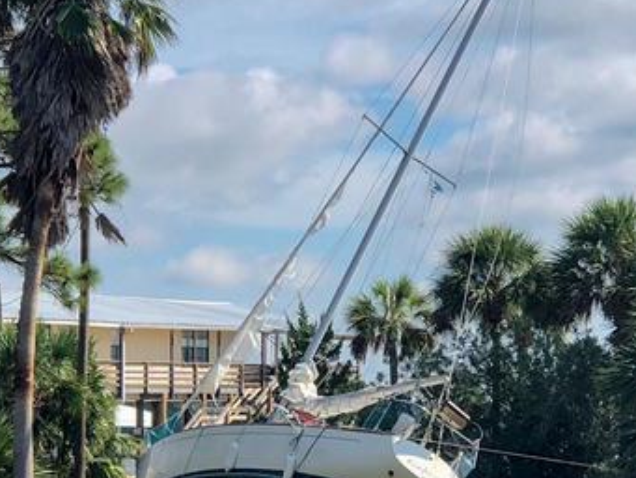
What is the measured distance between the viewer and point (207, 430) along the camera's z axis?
35.7 meters

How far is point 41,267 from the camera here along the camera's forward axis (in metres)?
37.4

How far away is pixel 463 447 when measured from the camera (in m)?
36.3

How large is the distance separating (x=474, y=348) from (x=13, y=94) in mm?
23614

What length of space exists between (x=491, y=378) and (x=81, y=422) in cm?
1419

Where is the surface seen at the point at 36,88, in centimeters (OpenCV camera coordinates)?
(-481, -256, 3508)

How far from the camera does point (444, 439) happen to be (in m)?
40.0

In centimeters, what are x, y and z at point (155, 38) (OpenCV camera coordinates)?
(-289, -357, 3662)

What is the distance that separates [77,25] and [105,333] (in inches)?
1251

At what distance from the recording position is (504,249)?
2162 inches

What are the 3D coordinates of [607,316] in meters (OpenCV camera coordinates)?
(7.47, 2.00, 52.81)

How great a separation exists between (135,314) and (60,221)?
3035cm

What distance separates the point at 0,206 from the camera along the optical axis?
39435 millimetres

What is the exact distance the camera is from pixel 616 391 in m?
27.6

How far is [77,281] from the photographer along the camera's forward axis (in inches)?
1569

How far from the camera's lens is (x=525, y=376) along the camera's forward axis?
5505 cm
